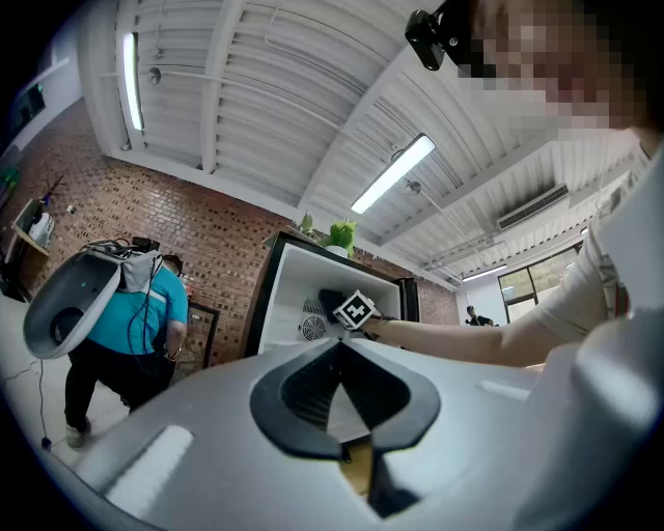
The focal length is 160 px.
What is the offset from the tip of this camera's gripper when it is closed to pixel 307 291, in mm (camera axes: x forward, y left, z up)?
(413, 95, -51)

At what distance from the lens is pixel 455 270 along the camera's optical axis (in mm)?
3660

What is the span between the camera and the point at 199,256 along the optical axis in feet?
4.886

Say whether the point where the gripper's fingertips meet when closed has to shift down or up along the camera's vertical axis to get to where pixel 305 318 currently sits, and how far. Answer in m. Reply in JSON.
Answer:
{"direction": "down", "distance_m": 0.133}

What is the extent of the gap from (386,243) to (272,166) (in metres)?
2.368

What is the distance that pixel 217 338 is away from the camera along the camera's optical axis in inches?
51.81

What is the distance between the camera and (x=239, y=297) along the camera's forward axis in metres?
1.591

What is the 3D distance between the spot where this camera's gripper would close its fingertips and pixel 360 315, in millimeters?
261

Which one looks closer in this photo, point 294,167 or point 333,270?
point 333,270

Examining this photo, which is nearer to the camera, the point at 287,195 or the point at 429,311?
the point at 287,195

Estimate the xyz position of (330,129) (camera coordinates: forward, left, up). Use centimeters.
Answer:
(145.6, 3.4, 147.3)

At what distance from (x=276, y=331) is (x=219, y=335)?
1473 mm

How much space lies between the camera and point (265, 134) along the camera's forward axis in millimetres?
1513

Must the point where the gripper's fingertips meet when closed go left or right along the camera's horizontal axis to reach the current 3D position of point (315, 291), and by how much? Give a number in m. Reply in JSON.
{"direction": "left", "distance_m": 0.069}

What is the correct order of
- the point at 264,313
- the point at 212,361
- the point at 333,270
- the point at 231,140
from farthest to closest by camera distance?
1. the point at 231,140
2. the point at 212,361
3. the point at 333,270
4. the point at 264,313

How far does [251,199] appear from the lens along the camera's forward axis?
2050 millimetres

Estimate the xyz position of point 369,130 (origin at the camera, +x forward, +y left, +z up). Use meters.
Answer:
(1.426, -0.401, 1.450)

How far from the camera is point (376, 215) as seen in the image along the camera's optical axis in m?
2.614

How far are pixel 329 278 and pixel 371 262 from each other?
7.901ft

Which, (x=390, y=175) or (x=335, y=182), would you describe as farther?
(x=335, y=182)

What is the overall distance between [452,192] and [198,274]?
136.35 inches

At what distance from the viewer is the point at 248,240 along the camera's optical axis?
73.67 inches

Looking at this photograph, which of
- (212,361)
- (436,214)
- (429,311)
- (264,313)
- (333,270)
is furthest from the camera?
(429,311)

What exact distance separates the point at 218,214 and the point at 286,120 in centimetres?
142.5

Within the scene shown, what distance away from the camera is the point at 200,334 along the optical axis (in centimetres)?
109.9

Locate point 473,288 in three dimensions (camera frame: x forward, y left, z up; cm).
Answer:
(347.6, -385.3, -76.3)

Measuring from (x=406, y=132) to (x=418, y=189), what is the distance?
0.671m
